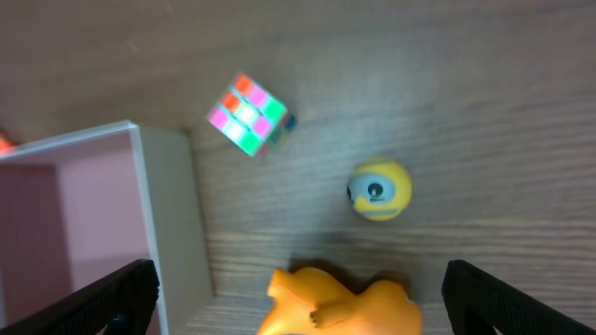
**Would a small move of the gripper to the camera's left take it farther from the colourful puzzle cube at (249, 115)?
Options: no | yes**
no

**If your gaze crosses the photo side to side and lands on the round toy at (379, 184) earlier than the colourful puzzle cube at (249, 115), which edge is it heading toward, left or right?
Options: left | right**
left

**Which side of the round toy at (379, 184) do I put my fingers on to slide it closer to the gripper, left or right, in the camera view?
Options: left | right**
right

